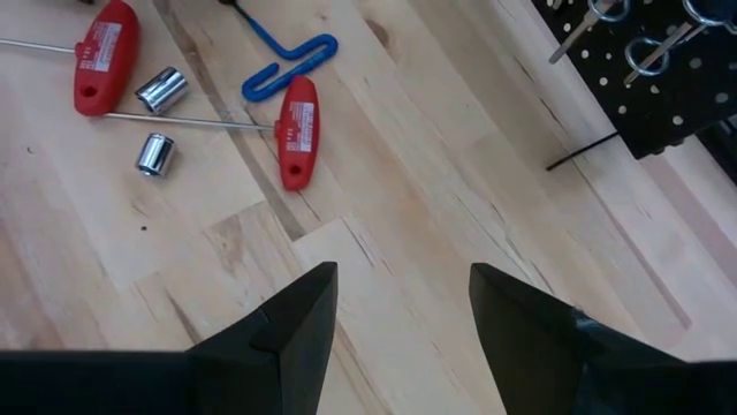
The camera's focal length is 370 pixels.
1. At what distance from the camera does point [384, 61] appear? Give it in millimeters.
274 mm
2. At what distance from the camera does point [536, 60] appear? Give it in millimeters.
313 mm
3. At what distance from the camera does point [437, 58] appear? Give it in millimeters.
287 mm
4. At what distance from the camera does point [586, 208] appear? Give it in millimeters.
277 mm
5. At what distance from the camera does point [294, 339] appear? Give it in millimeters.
64 mm
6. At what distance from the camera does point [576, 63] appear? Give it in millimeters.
293 mm
